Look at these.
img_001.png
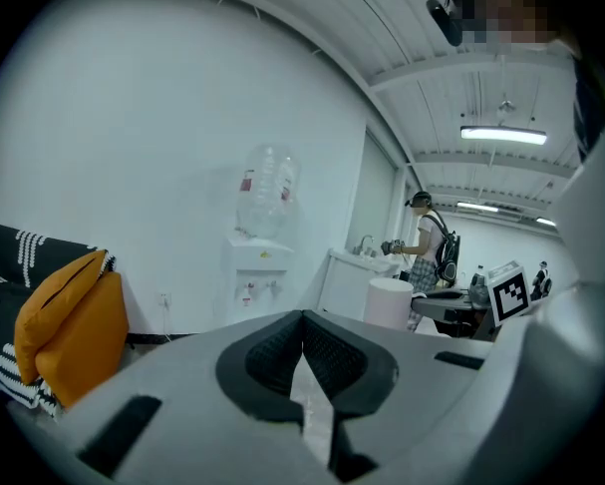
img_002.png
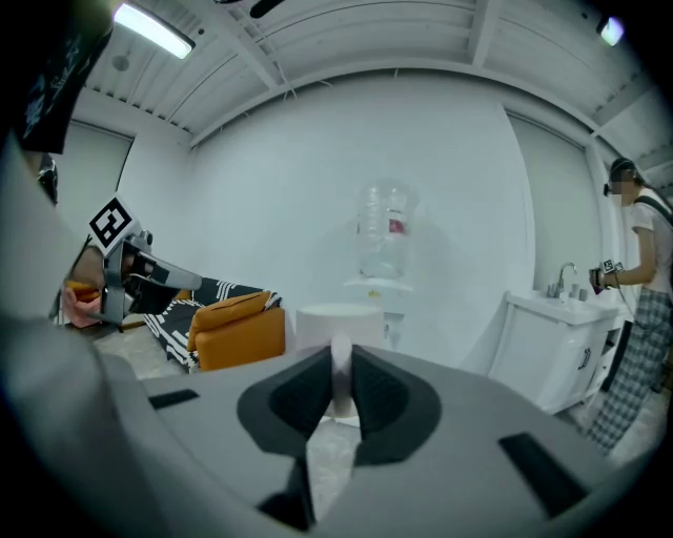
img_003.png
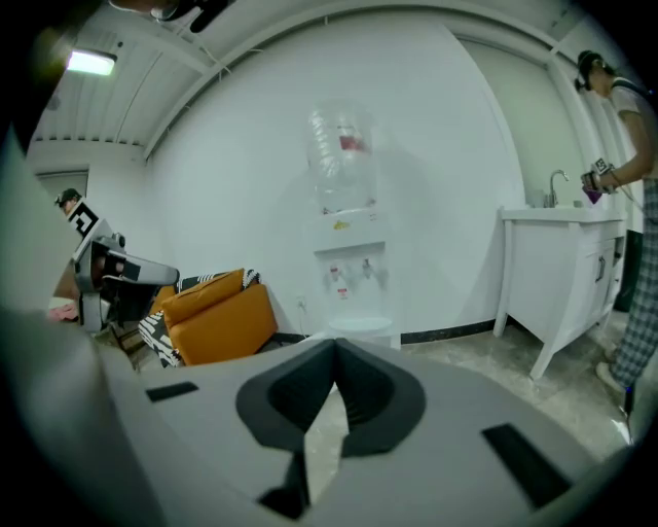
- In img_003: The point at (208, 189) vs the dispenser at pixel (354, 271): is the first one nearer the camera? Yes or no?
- No.
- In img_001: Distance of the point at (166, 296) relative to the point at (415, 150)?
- 405 cm.
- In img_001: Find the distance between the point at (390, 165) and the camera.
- 242 cm.
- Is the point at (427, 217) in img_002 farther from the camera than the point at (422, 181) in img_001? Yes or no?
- No.
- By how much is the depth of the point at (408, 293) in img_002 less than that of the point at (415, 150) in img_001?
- 169 cm.
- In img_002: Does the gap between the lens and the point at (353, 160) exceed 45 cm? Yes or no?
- Yes.
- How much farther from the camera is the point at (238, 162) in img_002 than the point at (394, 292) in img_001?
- 122 cm.
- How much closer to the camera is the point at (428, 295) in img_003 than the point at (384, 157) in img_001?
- 141 cm.
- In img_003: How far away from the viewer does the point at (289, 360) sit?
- 7 cm.
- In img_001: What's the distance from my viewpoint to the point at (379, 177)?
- 216 cm.
